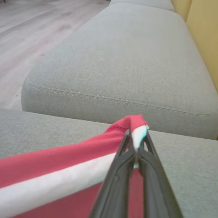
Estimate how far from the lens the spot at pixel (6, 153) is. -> approximately 21.1 cm
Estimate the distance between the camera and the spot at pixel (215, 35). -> approximately 53.1 cm
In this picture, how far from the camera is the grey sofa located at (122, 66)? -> approximately 41.5 cm
